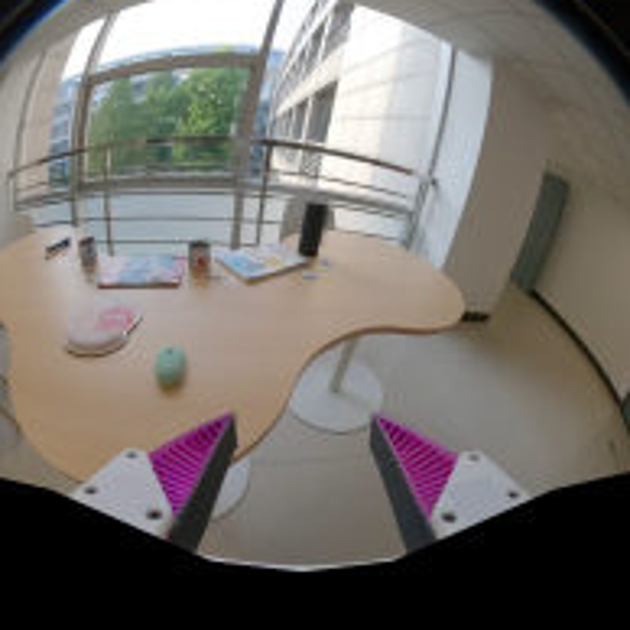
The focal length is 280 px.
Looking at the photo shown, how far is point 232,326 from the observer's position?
2.158 ft

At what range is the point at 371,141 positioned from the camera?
257.7 cm

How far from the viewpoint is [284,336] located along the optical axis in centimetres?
66.8

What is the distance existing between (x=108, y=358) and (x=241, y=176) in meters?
1.839

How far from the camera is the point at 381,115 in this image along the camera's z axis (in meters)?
2.485

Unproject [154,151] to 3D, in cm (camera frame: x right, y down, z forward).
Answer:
(-119.9, -124.5, 161.8)

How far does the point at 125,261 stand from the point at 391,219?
226.8 centimetres

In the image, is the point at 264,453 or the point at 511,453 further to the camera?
the point at 511,453

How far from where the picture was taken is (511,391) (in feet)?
5.890

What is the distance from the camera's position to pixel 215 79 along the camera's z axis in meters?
1.400

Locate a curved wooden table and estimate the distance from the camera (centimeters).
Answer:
(248, 336), 64.2 centimeters

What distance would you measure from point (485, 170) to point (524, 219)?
2.466 ft

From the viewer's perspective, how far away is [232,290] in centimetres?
78.2

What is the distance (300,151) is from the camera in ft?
6.161

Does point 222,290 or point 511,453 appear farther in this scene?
point 511,453

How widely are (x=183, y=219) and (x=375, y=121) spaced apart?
7.300 feet

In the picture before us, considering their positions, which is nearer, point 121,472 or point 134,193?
point 121,472

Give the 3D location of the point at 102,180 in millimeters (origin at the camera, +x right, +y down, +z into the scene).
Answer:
(-1733, -1116, 1625)
